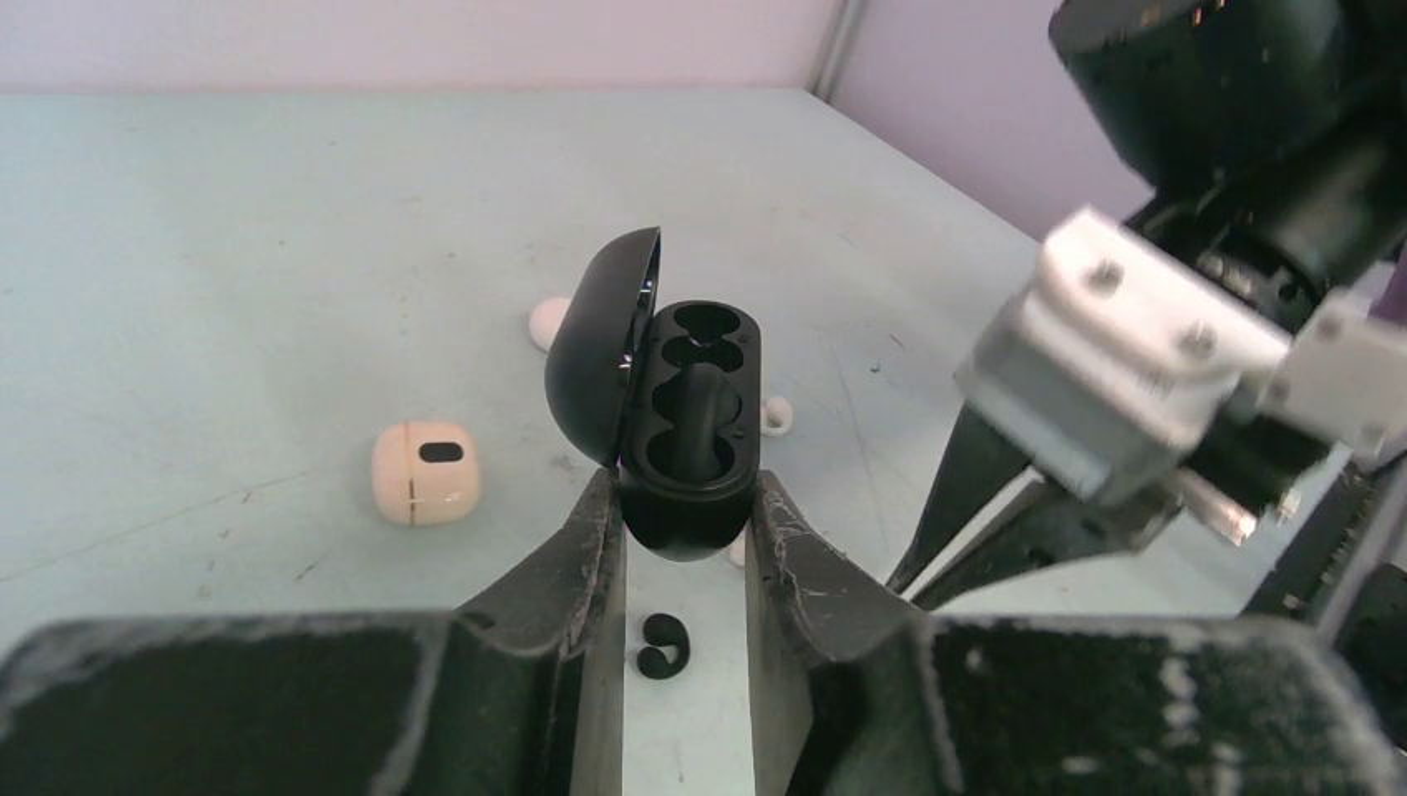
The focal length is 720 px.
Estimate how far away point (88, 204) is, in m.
0.410
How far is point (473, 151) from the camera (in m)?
0.573
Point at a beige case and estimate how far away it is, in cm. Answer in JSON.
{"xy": [422, 456], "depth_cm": 31.2}
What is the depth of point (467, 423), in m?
0.365
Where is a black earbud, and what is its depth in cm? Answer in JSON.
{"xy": [666, 634], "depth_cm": 29.9}
